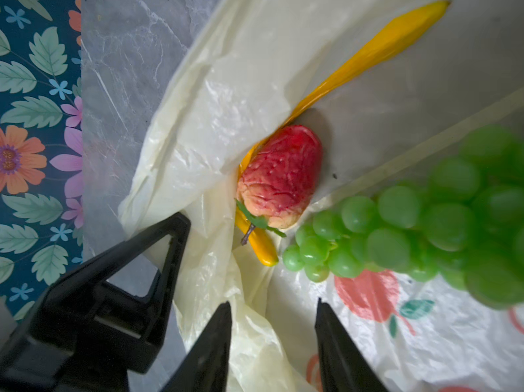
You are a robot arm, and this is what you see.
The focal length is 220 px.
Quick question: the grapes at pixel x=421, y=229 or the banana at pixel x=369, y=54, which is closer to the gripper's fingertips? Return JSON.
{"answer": "grapes"}
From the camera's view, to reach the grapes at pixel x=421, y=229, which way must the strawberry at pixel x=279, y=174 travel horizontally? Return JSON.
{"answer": "right"}
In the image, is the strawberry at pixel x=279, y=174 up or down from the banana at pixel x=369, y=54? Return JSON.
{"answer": "down"}
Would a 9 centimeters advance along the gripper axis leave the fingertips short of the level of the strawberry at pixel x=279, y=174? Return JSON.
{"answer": false}
